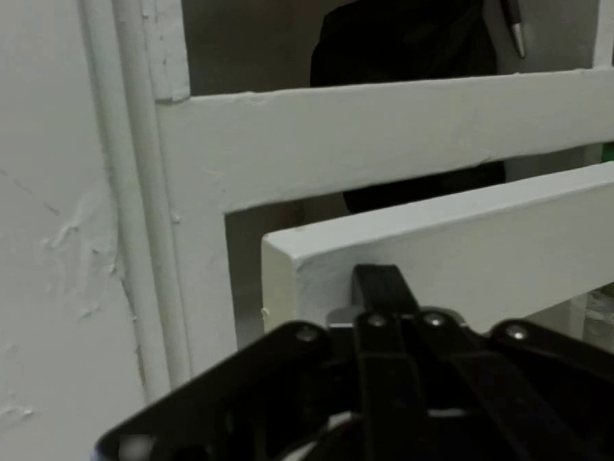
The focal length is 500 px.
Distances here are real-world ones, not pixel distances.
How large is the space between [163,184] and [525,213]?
0.471 feet

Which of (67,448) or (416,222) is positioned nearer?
(67,448)

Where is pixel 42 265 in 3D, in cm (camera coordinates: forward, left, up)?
(14.0, 7.5, -1.0)

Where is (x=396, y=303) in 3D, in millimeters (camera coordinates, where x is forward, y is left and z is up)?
(141, -25, -20)

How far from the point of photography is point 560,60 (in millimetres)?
358

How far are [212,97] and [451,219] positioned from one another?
9.9 cm

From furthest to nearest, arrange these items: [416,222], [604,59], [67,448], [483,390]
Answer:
1. [604,59]
2. [416,222]
3. [67,448]
4. [483,390]

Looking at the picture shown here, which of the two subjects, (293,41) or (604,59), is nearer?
(604,59)

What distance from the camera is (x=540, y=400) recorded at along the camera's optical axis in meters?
0.092

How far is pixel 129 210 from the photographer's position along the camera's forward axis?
15.7cm

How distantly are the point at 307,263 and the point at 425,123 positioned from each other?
111 millimetres

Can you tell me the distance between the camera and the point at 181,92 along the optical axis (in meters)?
0.175

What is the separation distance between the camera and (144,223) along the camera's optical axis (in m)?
0.162

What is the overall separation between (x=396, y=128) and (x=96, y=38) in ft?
0.433

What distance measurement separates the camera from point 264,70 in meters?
0.621

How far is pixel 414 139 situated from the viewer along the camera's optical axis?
23.5 cm

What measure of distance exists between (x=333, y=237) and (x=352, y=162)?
5.7cm

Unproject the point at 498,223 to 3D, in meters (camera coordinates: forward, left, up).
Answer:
(0.203, -0.076, 0.003)

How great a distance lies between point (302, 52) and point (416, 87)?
0.434 m

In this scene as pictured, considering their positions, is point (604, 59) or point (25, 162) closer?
point (25, 162)

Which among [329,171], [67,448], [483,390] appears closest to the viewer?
[483,390]

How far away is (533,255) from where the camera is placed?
8.77 inches

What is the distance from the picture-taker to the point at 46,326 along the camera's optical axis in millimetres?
144
